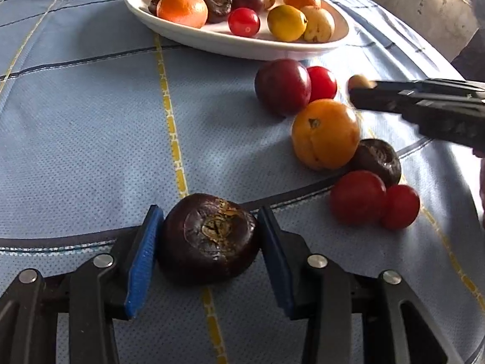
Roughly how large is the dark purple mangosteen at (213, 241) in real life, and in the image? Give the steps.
Physical size ~ 4.4 cm
Opposite edges: (158, 234), (260, 248)
Size in pixels = sqrt((260 - 158)**2 + (248 - 234)**2) = 103 px
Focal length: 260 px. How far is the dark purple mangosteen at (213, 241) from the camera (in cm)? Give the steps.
Distance from the camera = focal length * physical size / size in pixels = 260 * 4.4 / 103 = 11.1 cm
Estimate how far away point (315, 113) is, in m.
0.144
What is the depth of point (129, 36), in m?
0.238
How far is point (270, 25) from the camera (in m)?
0.226
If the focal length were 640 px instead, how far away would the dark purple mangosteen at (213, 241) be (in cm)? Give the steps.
Distance from the camera = focal length * physical size / size in pixels = 640 * 4.4 / 103 = 27.3 cm
